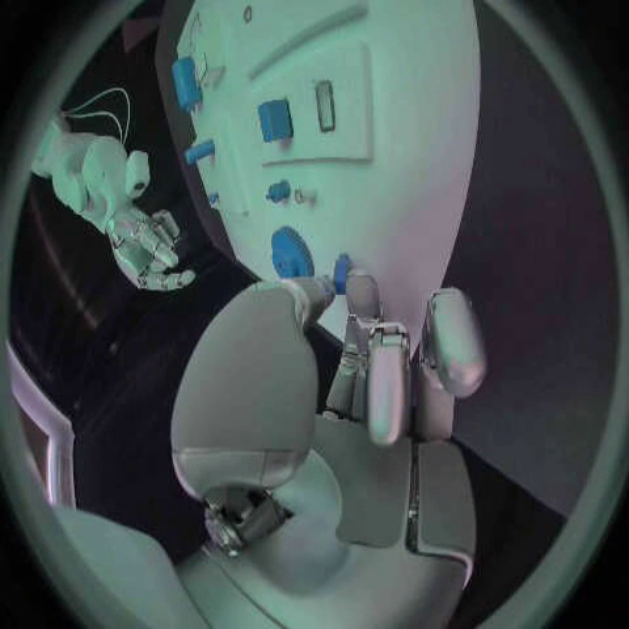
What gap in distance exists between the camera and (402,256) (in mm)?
119

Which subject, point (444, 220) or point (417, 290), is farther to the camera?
point (417, 290)

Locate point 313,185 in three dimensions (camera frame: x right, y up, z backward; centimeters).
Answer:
(-0.3, 8.8, -13.6)

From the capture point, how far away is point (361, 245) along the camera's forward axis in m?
0.14

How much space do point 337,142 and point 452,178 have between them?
7.2cm

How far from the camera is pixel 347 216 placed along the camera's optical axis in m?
0.13

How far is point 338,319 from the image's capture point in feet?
0.69

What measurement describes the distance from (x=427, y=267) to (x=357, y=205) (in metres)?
0.06

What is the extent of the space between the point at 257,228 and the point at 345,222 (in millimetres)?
161

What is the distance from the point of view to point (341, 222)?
0.458 feet

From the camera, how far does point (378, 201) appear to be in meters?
0.11

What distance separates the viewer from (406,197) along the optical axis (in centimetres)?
9.2

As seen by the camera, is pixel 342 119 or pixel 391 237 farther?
pixel 391 237

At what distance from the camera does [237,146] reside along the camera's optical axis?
0.520 feet

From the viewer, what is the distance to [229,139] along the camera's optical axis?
16.0 cm

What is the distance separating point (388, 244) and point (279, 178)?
0.382 ft

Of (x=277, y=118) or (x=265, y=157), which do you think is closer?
(x=277, y=118)

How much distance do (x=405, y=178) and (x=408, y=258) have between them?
0.05 metres

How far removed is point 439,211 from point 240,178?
0.742 feet

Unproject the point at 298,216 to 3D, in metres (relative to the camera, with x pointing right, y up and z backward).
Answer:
(-0.020, 0.082, -0.172)

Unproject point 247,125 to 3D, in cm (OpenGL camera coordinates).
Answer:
(-7.1, 15.4, -13.1)
